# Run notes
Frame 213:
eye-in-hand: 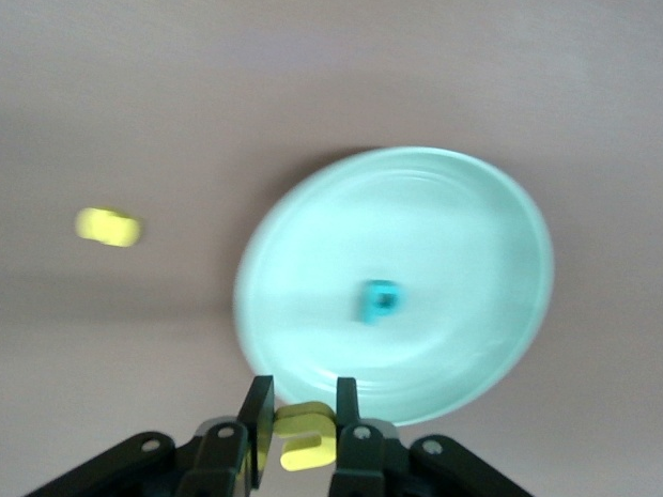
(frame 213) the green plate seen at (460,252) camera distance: 27.7 cm
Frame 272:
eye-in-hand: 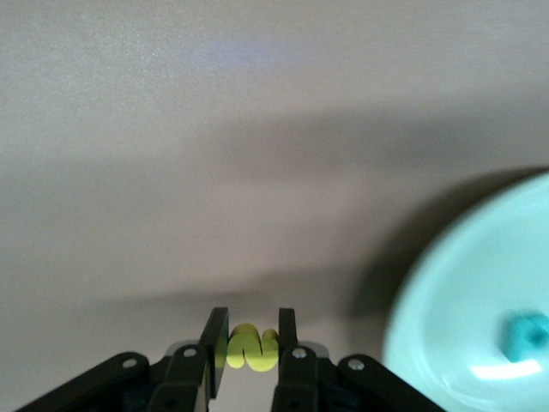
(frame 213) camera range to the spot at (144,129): 22.7 cm
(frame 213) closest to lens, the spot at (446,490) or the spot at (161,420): the spot at (446,490)
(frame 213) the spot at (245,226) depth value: 25.6 cm
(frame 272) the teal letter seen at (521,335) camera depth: 19.1 cm
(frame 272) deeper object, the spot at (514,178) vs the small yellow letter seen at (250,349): the spot at (514,178)
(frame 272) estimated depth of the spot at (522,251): 17.8 cm
